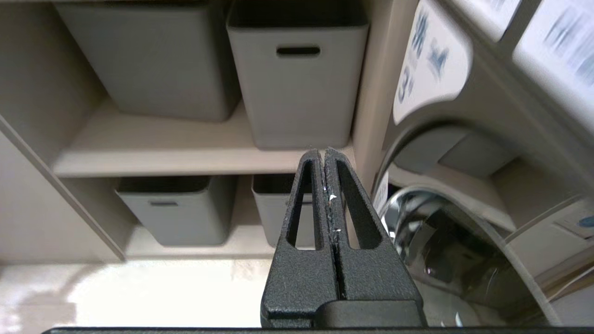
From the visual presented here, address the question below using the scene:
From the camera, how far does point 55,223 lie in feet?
2.68

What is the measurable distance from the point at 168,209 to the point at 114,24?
1.515 ft

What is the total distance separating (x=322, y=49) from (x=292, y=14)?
18.1 cm

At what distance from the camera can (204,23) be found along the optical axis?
604 mm

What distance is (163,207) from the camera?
0.81m

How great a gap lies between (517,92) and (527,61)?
0.057ft

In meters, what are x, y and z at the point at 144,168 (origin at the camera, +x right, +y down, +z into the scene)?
(-0.356, 0.004, 0.697)

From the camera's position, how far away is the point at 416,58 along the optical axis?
316 mm

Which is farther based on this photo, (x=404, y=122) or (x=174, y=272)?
(x=174, y=272)

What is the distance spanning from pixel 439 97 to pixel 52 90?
0.82m

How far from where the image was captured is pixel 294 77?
571 mm

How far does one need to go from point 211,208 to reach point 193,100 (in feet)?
0.97

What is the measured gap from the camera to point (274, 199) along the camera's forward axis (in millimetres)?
785

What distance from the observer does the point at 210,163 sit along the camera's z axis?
2.305 ft

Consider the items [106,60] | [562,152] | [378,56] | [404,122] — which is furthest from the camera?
[106,60]

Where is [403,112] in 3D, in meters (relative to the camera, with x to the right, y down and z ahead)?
(0.127, -0.065, 0.358)

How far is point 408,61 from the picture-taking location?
338 mm

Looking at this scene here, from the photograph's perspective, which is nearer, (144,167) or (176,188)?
(144,167)

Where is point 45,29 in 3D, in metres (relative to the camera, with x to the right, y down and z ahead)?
(-0.574, -0.313, 0.679)

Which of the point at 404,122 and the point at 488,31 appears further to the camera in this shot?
the point at 404,122

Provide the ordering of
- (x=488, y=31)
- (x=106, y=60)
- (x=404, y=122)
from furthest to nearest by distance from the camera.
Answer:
(x=106, y=60)
(x=404, y=122)
(x=488, y=31)

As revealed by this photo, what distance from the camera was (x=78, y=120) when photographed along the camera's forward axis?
2.521ft

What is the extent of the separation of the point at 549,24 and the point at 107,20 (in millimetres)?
737
